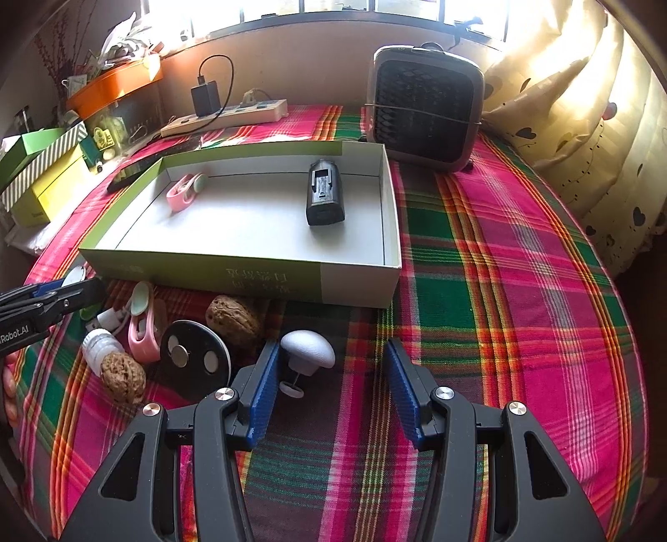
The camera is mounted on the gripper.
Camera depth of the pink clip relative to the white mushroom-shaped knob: farther.
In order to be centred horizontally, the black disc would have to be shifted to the right.
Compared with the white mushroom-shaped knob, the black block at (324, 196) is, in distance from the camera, farther.
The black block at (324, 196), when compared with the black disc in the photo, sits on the right.
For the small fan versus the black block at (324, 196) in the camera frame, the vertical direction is up.
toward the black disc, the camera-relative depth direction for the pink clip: closer
